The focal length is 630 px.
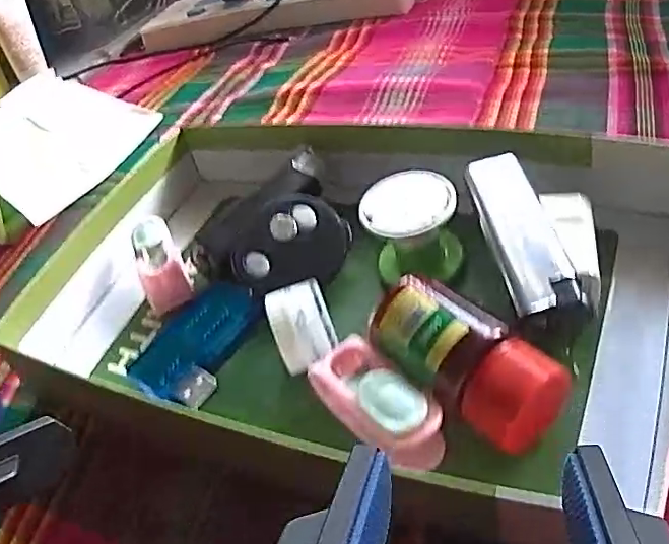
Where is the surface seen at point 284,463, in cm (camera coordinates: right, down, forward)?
(-1.5, 5.1, 16.3)

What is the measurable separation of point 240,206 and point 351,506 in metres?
0.175

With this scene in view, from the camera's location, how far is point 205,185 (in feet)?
1.077

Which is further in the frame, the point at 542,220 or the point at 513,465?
the point at 542,220

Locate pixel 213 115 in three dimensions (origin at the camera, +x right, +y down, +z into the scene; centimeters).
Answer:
(-8.2, -10.1, 39.6)

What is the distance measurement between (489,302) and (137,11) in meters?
0.642

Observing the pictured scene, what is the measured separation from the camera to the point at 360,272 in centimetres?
24.7

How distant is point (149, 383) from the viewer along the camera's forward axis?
21.3cm

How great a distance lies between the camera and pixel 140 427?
204 millimetres

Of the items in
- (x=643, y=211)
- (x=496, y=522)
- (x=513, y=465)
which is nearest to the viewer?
(x=496, y=522)

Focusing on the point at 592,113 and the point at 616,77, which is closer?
the point at 592,113

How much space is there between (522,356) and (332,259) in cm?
9.9

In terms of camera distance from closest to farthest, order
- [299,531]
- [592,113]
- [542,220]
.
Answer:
[299,531] < [542,220] < [592,113]

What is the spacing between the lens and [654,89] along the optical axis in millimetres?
301

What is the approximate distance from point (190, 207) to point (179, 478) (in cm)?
15.6

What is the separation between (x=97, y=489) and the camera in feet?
0.677

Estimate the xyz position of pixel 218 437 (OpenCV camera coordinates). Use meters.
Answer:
(-0.034, 0.046, 0.171)

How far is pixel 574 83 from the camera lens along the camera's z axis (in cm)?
32.0

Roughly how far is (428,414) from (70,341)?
0.177 metres

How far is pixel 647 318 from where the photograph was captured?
19.1 centimetres

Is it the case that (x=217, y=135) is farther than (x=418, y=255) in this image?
Yes

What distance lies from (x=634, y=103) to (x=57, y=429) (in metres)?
0.301

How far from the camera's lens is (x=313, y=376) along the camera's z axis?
19.0 centimetres
